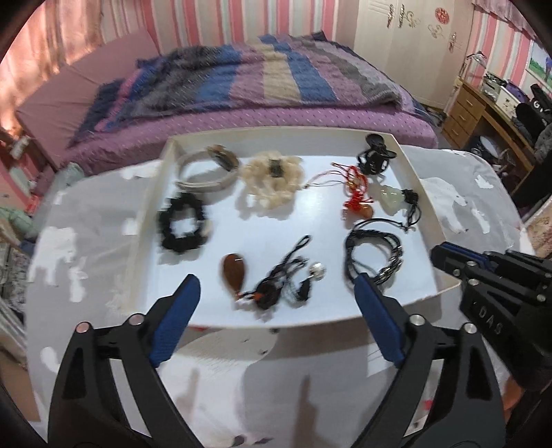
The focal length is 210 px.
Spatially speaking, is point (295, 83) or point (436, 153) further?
point (295, 83)

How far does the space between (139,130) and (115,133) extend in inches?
6.71

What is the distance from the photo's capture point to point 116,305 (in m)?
0.169

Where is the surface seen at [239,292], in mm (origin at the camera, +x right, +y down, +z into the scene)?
(-32, 66, 183)

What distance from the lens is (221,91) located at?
85.1 cm

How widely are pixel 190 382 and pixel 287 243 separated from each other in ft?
0.554

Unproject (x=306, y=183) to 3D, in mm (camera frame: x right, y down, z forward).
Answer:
(37, -44, 256)

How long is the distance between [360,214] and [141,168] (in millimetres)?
315

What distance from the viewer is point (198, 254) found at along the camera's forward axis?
0.206m

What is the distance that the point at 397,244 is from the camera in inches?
7.96

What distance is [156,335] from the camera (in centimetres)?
6.4

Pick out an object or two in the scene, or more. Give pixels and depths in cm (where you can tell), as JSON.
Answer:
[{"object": "black braided cord bracelet", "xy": [374, 255]}, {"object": "white tray", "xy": [145, 214], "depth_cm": 19.4}, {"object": "brown teardrop pendant", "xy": [235, 272], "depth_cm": 18.7}, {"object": "pearl bead", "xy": [317, 269], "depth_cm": 19.8}]

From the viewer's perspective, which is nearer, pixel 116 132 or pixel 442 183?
pixel 442 183

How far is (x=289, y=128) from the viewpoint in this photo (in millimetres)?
264

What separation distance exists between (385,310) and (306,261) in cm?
12.8

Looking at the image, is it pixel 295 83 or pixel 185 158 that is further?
pixel 295 83

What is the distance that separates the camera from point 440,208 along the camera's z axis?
24.1 centimetres

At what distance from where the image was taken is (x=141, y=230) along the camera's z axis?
0.609 feet
